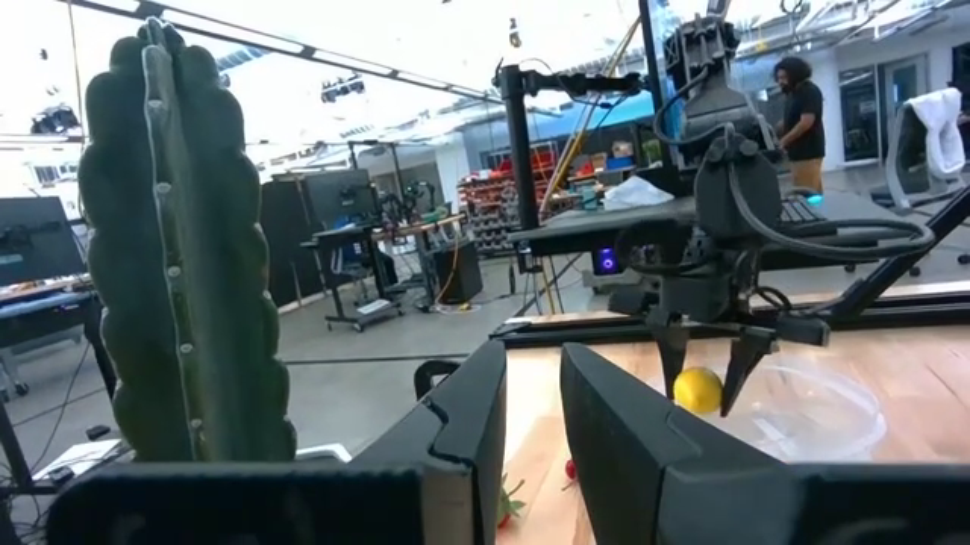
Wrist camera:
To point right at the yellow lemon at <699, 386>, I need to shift 18 centimeters right and 19 centimeters down.
